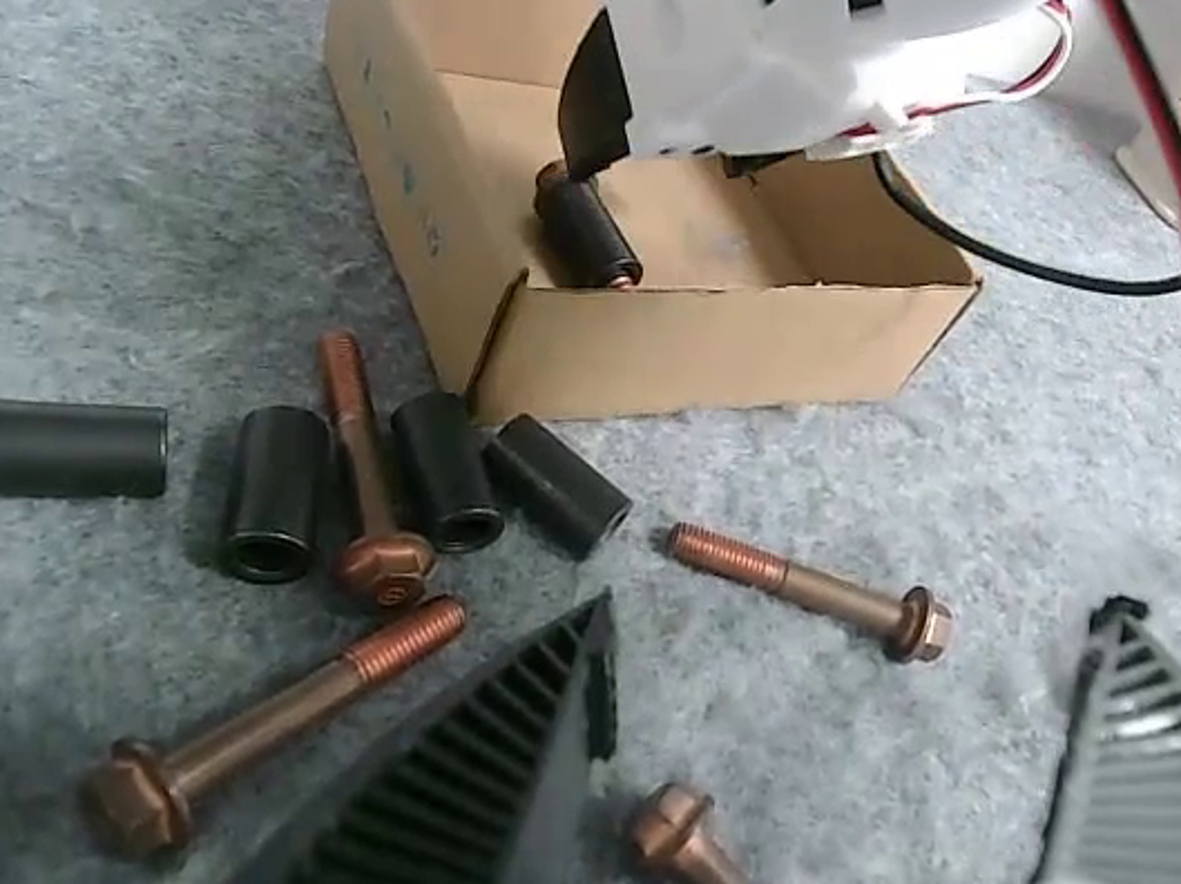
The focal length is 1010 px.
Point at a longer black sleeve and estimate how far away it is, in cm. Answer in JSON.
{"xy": [52, 445], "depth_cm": 18.8}
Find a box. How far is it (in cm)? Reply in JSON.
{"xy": [679, 353], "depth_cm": 25.8}
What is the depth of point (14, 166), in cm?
24.2
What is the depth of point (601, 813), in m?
0.202
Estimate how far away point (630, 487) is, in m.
0.260
